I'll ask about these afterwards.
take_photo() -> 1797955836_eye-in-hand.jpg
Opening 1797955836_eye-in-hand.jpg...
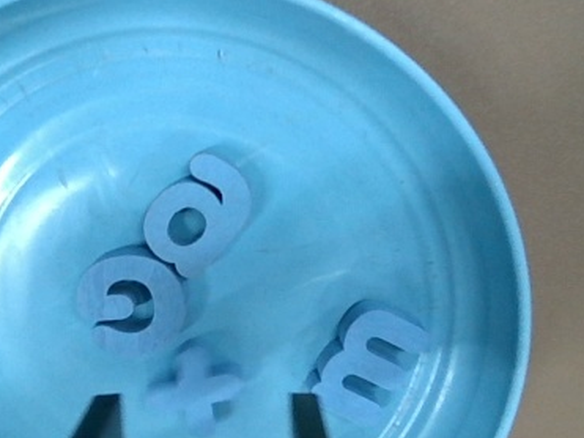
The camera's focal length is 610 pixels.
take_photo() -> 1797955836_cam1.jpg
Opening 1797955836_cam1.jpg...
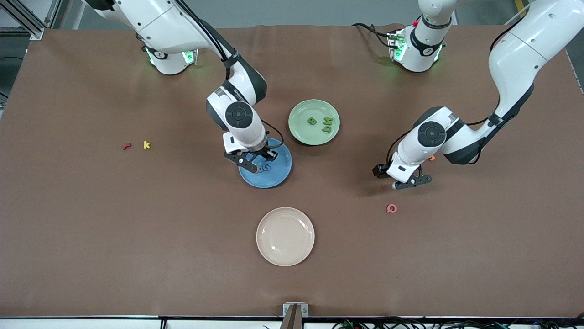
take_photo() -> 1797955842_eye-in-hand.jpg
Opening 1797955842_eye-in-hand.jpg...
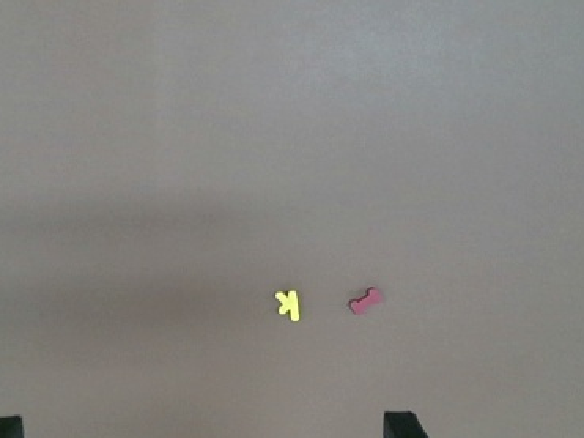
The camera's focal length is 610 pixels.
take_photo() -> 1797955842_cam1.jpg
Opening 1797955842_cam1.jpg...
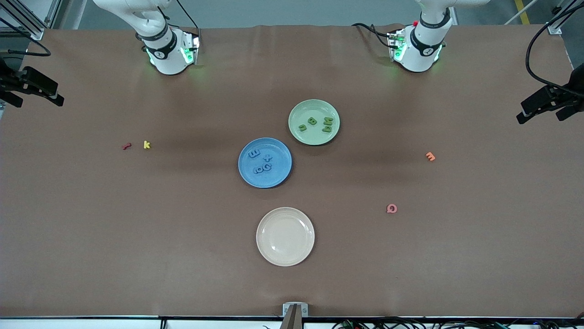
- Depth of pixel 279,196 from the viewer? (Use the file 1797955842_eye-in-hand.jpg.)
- 63.8 centimetres
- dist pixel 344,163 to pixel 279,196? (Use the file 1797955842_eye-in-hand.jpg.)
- 7.5 centimetres
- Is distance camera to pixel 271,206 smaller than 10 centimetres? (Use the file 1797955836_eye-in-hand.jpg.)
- no
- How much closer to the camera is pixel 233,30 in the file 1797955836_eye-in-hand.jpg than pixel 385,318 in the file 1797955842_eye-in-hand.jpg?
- 51.0 centimetres
